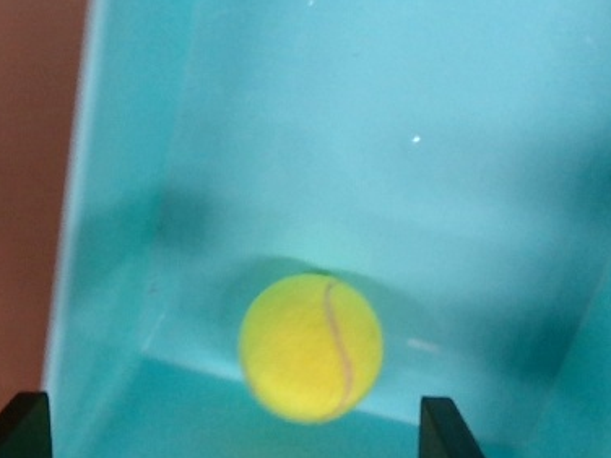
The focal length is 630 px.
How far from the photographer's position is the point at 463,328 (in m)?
0.32

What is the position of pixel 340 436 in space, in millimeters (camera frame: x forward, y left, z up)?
(330, -17, -105)

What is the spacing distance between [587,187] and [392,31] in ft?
0.38

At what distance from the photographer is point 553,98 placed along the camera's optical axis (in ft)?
0.92

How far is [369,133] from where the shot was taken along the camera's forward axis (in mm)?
289

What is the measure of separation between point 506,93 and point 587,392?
14.5 cm

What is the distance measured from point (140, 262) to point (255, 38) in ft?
0.39

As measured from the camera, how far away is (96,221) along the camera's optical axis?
0.743ft

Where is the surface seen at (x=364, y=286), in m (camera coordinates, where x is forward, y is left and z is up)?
(0.318, -0.029, -0.028)

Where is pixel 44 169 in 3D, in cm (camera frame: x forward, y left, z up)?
(29.9, 12.7, 2.9)

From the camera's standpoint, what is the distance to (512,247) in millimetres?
307

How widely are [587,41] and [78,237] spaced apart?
8.84 inches

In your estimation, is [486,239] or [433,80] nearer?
[433,80]

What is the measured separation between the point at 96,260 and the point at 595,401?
22.9 centimetres

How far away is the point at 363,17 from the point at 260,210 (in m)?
0.10

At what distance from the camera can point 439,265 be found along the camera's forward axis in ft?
1.02

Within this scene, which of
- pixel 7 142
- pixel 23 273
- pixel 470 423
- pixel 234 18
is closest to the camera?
pixel 234 18

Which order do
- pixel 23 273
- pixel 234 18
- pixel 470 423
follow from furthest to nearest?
1. pixel 470 423
2. pixel 23 273
3. pixel 234 18

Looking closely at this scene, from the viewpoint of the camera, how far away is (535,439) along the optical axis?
0.34 meters

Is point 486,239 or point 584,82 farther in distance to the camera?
point 486,239

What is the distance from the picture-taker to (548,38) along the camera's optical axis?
27.0 centimetres

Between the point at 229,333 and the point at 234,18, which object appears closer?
the point at 234,18

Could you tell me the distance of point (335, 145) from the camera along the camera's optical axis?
0.29m
